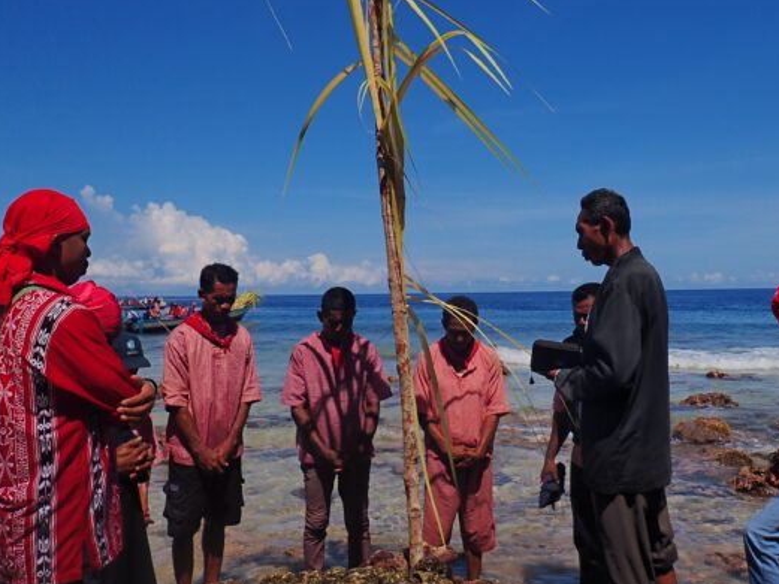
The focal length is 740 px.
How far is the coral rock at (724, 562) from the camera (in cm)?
507.8
